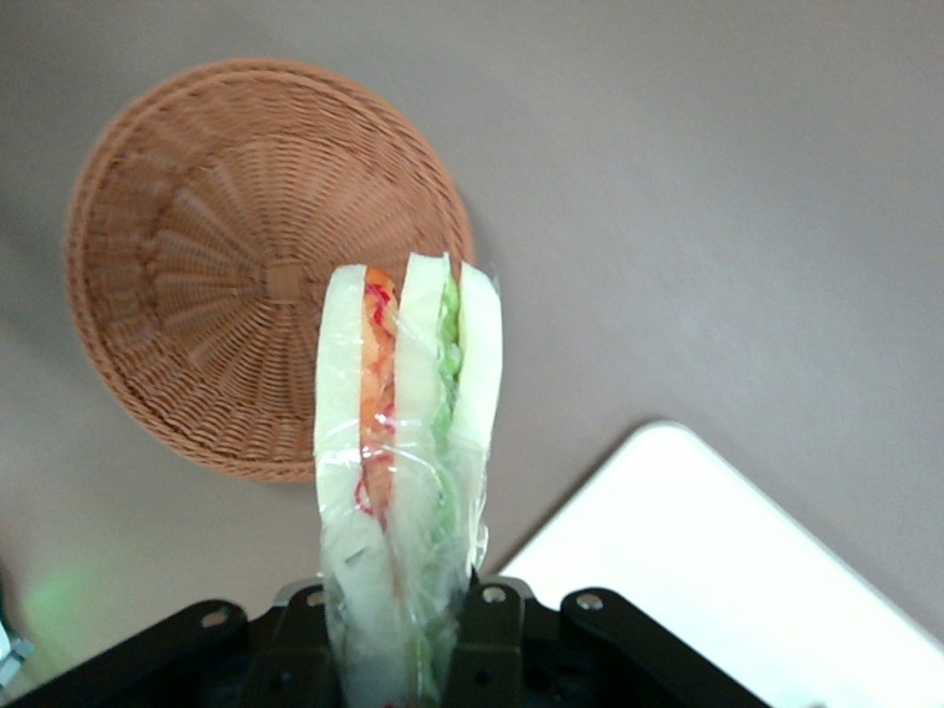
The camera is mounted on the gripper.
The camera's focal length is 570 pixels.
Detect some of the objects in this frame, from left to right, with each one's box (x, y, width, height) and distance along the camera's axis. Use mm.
- brown wicker basket: [66, 59, 407, 422], 435 mm
- white cutting board: [502, 423, 442, 285], 469 mm

